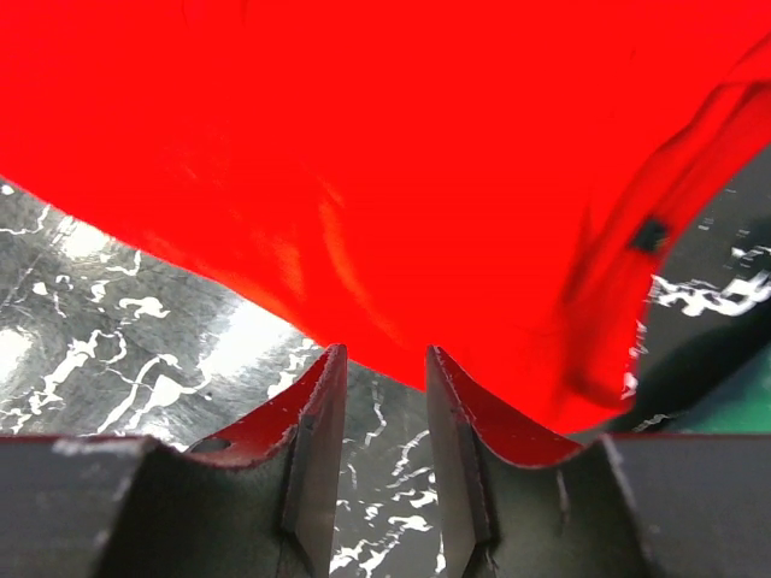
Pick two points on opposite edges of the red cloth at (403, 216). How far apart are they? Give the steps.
Physical span ≈ 29.1 cm
Edges: (76, 216), (694, 216)
Span in pixels = 694 - 76 = 618 px
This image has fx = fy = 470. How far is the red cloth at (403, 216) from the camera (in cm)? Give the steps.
Depth = focal length * physical span / span in pixels = 470 * 29.1 / 618 = 22.1 cm
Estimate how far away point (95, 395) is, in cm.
25.3
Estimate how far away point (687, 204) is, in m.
0.214
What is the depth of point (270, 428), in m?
0.084
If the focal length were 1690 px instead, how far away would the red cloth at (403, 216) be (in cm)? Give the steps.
Depth = focal length * physical span / span in pixels = 1690 * 29.1 / 618 = 79.6 cm
